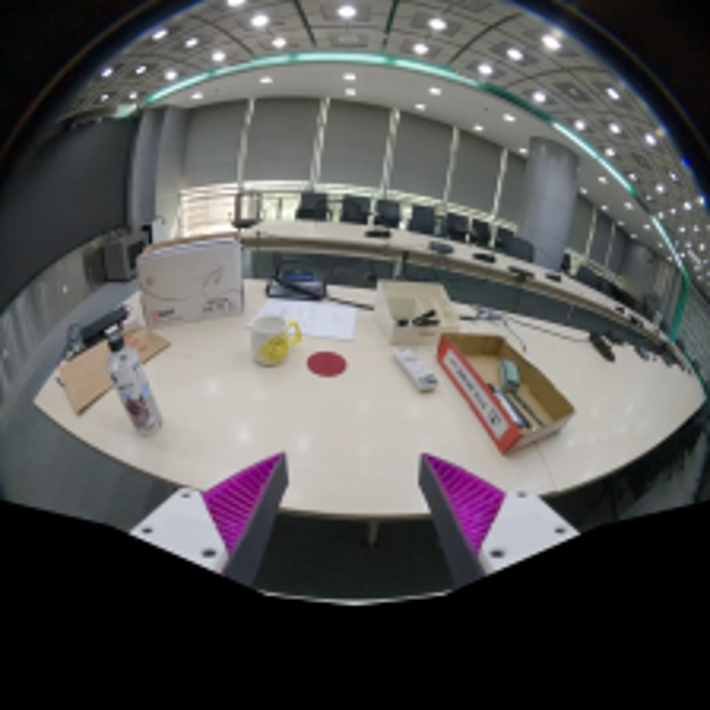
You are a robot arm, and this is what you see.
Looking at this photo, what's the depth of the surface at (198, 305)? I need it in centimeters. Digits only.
69.3
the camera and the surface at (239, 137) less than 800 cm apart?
yes
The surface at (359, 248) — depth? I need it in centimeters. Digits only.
192.7
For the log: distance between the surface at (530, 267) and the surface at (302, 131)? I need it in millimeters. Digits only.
4477
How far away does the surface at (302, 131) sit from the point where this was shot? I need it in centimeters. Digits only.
377.0
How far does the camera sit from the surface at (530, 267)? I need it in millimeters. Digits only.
2420
